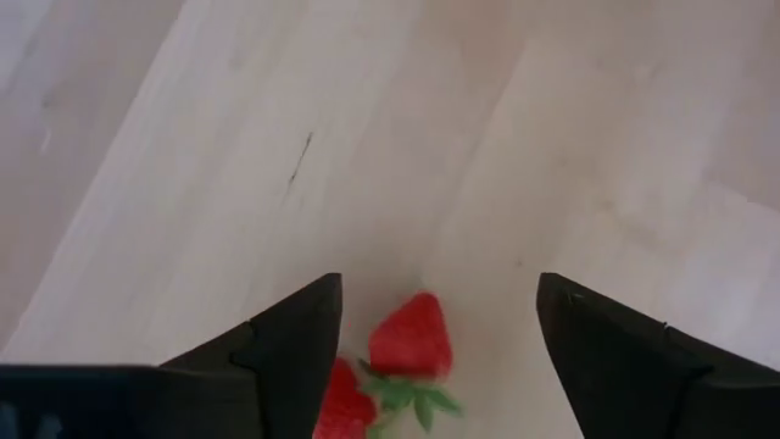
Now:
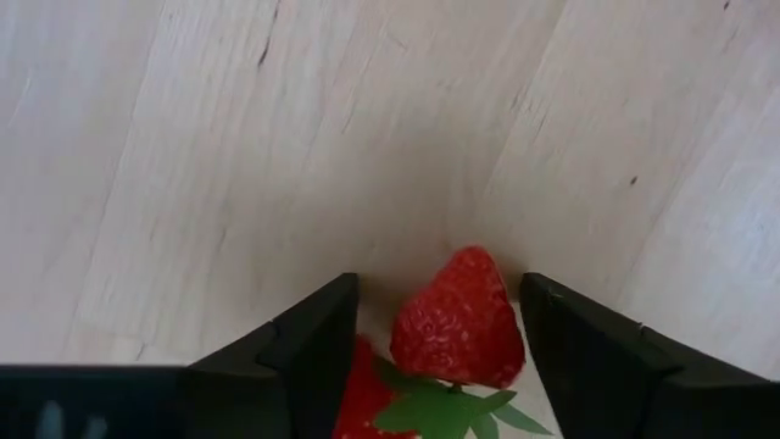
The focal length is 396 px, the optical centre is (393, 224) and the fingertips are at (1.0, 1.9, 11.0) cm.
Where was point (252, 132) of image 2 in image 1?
[282, 223]
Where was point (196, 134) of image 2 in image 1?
[245, 224]
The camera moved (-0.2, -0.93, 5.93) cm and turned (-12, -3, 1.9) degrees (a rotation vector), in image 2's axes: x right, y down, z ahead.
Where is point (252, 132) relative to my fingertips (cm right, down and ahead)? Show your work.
In image 1: (282, 223)
Lens distortion: small
Corrected for the turn = (282, 223) rotated by (12, 3, -1.9) degrees = (301, 143)
Shift in x = 301 − 252 = 49 px
Pixels from centre = 301 − 393 = -92 px
Depth = (focal length × move right − pixels from centre × move ahead) ÷ shift = (396 × (-0.2) − (-92) × 5.93) ÷ 49 = (-79.2 − (-545.56)) ÷ 49 = 466.36 ÷ 49 = 9.5 cm
Right of the camera = (x − centre x) × depth ÷ focal length = (252 − 393) × 9.5 ÷ 396 = -3.4 cm
Down from the camera = (y − centre y) × depth ÷ focal length = (132 − 224) × 9.5 ÷ 396 = -2.2 cm
From the fingertips = (right, down, depth) − fingertips = (-3.4, -2.2, 9.5) − (1.0, 1.9, 11.0) = (-4.4, -4.1, -1.5) cm
Between the fingers? no
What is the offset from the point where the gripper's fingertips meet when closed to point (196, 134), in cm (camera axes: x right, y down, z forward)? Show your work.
In image 1: (245, 224)
Lens distortion: small
Corrected for the turn = (245, 224) rotated by (12, 3, -1.9) degrees = (264, 145)
Shift in x = 264 − 196 = 68 px
Pixels from centre = 264 − 393 = -129 px
Depth = (focal length × move right − pixels from centre × move ahead) ÷ shift = (396 × (-0.2) − (-129) × 5.93) ÷ 68 = (-79.2 − (-764.97)) ÷ 68 = 685.77 ÷ 68 = 10.1 cm
Right of the camera = (x − centre x) × depth ÷ focal length = (196 − 393) × 10.1 ÷ 396 = -5.0 cm
Down from the camera = (y − centre y) × depth ÷ focal length = (134 − 224) × 10.1 ÷ 396 = -2.3 cm
From the fingertips = (right, down, depth) − fingertips = (-5.0, -2.3, 10.1) − (1.0, 1.9, 11.0) = (-6.0, -4.2, -0.9) cm
Between the fingers? no
